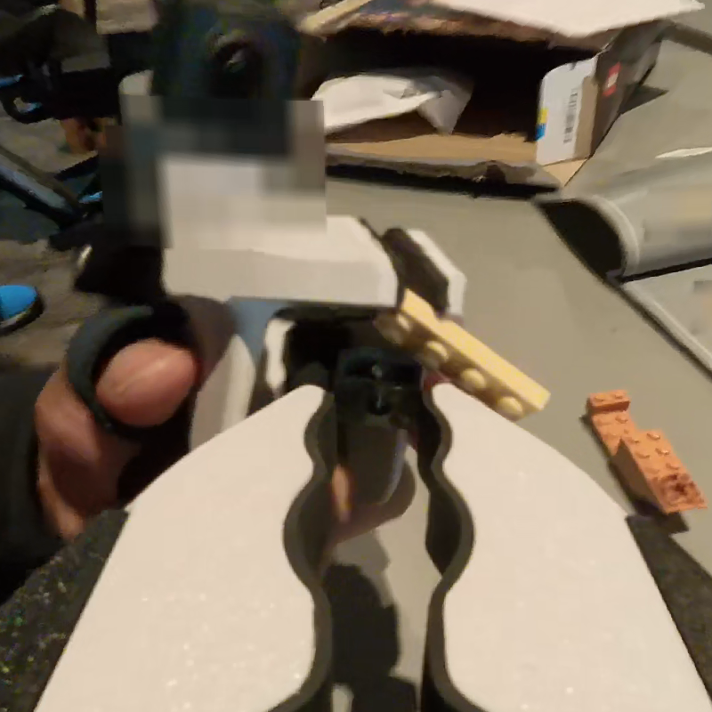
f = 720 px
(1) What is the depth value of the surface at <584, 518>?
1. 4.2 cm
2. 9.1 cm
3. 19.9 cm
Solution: 2.
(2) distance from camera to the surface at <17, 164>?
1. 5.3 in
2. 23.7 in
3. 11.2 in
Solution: 2.
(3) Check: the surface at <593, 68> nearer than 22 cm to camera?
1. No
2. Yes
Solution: 1.
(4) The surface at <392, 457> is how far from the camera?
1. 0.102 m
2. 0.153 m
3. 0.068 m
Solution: 2.
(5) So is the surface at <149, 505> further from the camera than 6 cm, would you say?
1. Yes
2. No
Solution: 1.
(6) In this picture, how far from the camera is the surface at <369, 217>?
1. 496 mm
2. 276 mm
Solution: 1.
